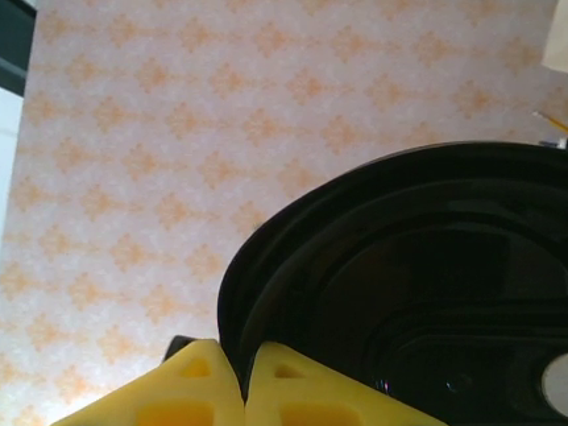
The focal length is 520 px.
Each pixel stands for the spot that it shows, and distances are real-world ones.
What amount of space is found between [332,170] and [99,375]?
475 mm

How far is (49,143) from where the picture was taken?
81.5cm

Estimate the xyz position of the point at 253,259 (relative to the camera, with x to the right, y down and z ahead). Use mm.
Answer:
(-5, 8, 88)

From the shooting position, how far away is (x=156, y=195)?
796mm

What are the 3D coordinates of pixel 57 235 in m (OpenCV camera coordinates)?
(-0.365, 0.036, 0.809)

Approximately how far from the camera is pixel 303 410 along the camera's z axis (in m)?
0.073

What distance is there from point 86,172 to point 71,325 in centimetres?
24.2

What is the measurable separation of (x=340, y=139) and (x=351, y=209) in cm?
70.6

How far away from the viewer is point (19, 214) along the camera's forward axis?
81.7 centimetres

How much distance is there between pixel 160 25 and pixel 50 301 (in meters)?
0.476

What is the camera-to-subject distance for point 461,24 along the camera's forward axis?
30.35 inches

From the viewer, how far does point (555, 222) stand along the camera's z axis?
8.7cm

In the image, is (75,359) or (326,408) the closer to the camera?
(326,408)

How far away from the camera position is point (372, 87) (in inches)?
30.57

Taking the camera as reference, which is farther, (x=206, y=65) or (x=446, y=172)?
(x=206, y=65)

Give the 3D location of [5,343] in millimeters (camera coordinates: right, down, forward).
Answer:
(-447, 210, 812)

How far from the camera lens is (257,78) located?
0.791 m

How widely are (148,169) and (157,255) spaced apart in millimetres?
135

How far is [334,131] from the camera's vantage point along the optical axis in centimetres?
77.8

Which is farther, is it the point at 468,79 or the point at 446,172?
the point at 468,79

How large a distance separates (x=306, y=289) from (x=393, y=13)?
2.539 ft
